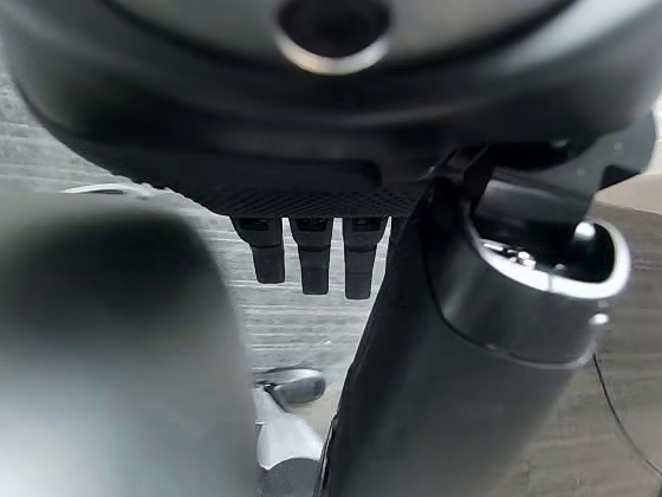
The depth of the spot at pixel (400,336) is 71 mm.
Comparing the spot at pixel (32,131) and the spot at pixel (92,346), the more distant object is the spot at pixel (32,131).
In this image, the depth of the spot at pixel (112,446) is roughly 114 mm.
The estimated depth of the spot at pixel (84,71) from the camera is 46 mm.
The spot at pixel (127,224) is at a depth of 129 mm.
